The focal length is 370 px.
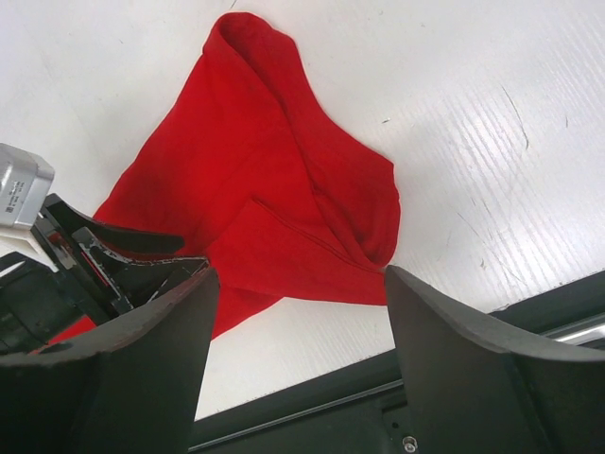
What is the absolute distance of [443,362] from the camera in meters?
0.090

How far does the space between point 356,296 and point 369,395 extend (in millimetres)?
108

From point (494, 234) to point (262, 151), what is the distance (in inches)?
8.19

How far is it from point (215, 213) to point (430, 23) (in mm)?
246

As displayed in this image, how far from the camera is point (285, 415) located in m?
0.395

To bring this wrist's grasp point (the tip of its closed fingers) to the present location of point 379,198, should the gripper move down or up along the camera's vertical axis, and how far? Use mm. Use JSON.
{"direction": "up", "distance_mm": 46}

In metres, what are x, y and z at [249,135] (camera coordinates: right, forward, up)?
(-0.050, 0.335, 0.087)

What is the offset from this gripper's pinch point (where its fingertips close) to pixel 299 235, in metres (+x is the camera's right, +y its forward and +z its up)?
(-0.003, 0.185, 0.015)

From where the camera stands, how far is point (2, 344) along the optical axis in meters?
0.241

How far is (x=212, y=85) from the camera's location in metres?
0.334

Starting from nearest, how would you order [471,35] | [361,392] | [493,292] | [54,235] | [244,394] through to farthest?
[54,235] → [471,35] → [493,292] → [361,392] → [244,394]

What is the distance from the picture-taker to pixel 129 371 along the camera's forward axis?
2.96 inches

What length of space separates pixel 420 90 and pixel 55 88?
398 mm

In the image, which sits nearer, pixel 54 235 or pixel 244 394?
pixel 54 235

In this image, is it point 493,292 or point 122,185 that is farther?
point 122,185

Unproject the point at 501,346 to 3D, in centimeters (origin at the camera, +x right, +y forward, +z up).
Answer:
(3.8, 7.1, -2.2)

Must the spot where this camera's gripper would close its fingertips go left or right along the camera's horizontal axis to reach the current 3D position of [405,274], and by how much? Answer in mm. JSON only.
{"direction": "right", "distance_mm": 38}

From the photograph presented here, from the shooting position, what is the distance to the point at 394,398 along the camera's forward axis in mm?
347

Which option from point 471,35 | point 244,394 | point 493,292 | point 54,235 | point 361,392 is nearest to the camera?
point 54,235

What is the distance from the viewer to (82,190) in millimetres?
429

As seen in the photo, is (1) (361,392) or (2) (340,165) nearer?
(2) (340,165)

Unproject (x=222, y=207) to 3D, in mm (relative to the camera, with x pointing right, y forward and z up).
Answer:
(-78, 357, 24)

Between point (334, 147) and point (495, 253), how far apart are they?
6.21 inches

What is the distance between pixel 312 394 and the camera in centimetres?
37.7

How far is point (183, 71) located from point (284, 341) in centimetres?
28.5

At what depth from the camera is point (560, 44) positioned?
0.256 metres

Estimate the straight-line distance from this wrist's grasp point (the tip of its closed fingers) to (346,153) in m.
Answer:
0.188
